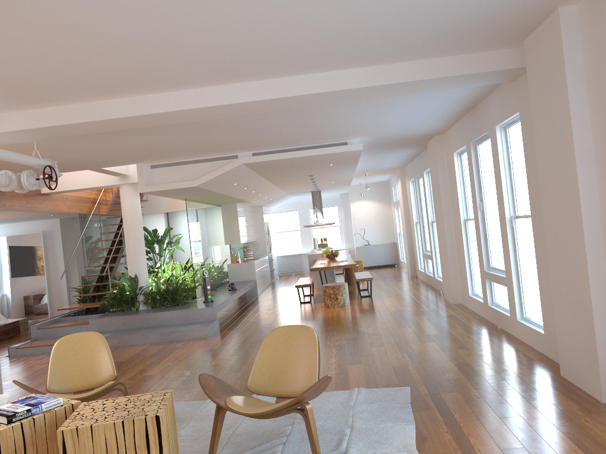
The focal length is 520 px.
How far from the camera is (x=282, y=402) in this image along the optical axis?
321cm

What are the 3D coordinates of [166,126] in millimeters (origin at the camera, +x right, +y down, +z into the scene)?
(-1475, -1084, 5673)

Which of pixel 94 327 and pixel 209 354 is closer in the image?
pixel 209 354

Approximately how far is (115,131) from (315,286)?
796cm

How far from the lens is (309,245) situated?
17.7m

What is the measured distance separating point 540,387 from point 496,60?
2.74 meters

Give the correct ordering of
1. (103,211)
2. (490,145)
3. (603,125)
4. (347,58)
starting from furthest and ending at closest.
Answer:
(103,211)
(490,145)
(347,58)
(603,125)

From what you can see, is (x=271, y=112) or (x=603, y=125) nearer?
(x=603, y=125)

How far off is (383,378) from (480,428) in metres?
1.43

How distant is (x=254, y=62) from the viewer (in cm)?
415

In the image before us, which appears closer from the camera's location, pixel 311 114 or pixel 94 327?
pixel 311 114

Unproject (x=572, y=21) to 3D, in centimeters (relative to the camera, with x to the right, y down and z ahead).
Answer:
(189, -144, 368)

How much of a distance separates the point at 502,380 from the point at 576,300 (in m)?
0.96

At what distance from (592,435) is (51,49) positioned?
13.8 feet

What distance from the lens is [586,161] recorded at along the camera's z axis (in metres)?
3.68

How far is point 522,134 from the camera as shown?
4957 millimetres

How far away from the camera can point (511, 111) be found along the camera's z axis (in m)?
5.19

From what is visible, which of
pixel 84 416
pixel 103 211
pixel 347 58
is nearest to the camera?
pixel 84 416

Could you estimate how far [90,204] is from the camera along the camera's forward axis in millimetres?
10989

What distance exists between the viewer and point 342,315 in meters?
8.41

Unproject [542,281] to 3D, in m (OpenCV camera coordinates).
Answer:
(2.22, 0.50, 4.87)

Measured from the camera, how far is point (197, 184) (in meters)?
7.89

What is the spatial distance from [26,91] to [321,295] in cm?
787
